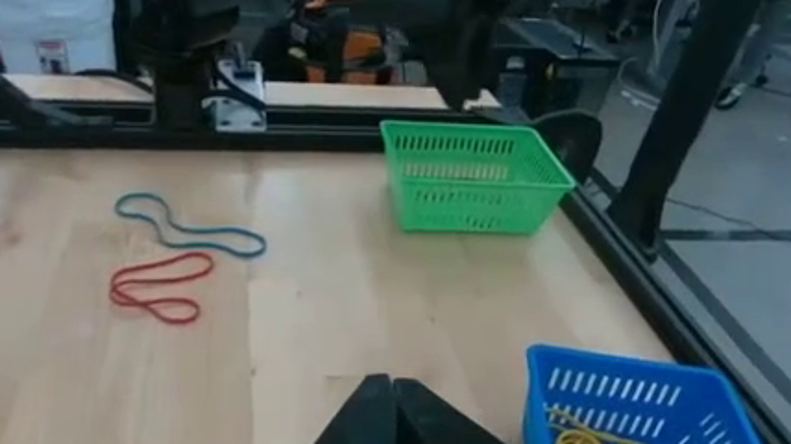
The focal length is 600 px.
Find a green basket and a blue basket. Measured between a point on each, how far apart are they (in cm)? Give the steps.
Green basket: pixel (468, 197), depth ≈ 49.7 cm
Blue basket: pixel (664, 406), depth ≈ 35.0 cm
Offset across the image ≈ 17.0 cm
Depth offset = 49.7 − 35.0 = 14.7 cm
Straight-line distance = √(offset across the image² + depth offset²) = √(17.0² + 14.7²) = 22.5 cm
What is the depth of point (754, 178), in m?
2.656
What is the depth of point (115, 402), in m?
0.356
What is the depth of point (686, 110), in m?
1.734
